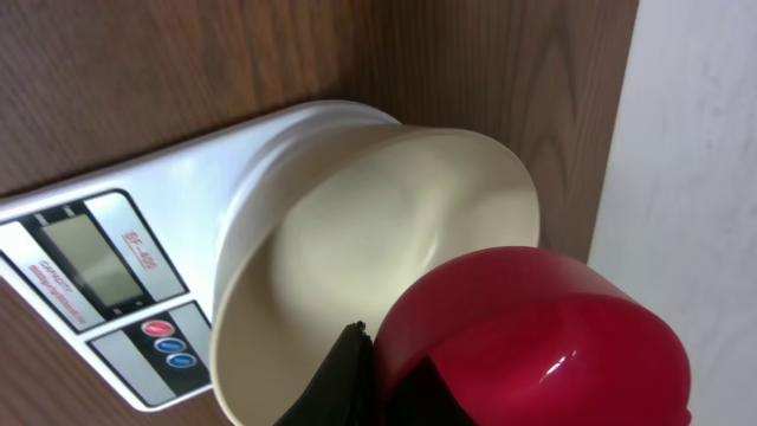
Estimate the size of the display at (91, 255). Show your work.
Real span ≈ 4.9 cm
Endpoints: (63, 220), (126, 300)
Apparent span = √((126 - 63)² + (300 - 220)²) = 102 px
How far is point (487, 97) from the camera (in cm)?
28.2
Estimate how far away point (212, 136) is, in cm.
18.1
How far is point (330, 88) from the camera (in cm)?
21.8
